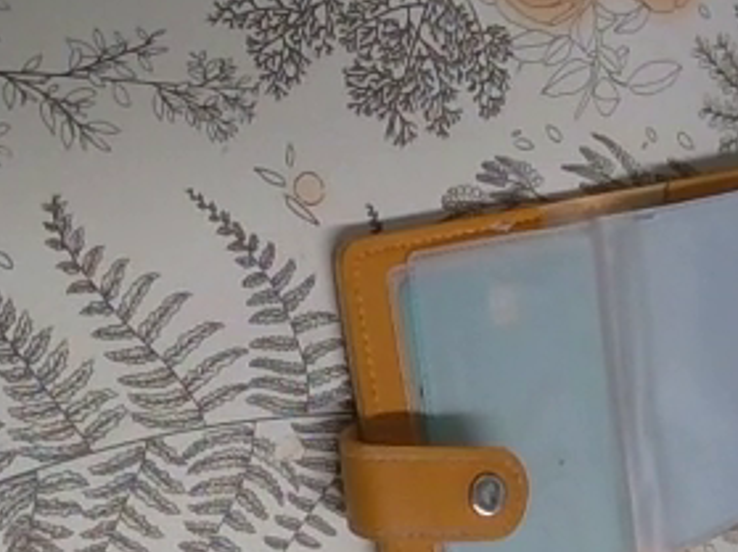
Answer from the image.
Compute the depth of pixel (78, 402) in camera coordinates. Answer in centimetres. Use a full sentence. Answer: Relative to the camera, pixel (78, 402) sits at a depth of 21 cm.
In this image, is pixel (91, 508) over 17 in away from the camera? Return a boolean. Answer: false
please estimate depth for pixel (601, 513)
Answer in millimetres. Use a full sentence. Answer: Pixel (601, 513) is at a depth of 263 mm.
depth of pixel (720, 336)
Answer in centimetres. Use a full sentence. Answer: Measured from the camera, pixel (720, 336) is 28 cm away.
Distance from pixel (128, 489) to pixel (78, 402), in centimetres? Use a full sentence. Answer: Pixel (128, 489) lies at a distance from pixel (78, 402) of about 2 cm.
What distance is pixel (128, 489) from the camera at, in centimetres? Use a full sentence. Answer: Pixel (128, 489) is at a depth of 21 cm.
